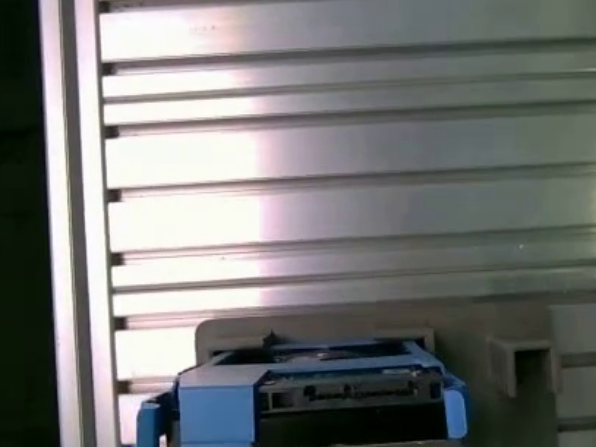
[request] What is the true 3D distance from the disk at x=309, y=396 to the spot at pixel x=321, y=444?
[reply] 0.017 m
[request] is the spot at pixel x=186, y=351 nearer to camera compared to the disk at x=309, y=396
[A] No
[B] Yes
[reply] [A] No
[request] depth from camera for the spot at pixel x=321, y=444
[A] 0.199 m
[B] 0.108 m
[reply] [A] 0.199 m
[request] Between the spot at pixel x=582, y=113 and the spot at pixel x=43, y=337, which is further from where the shot was taken?
[A] the spot at pixel x=582, y=113
[B] the spot at pixel x=43, y=337
[reply] [B] the spot at pixel x=43, y=337
[request] Depth reading at the spot at pixel x=243, y=151?
[A] 0.369 m
[B] 0.181 m
[reply] [A] 0.369 m
[request] From the spot at pixel x=186, y=351, how far is the spot at pixel x=43, y=337?
[A] 0.113 m
[B] 0.464 m
[C] 0.942 m
[D] 0.229 m
[reply] [C] 0.942 m
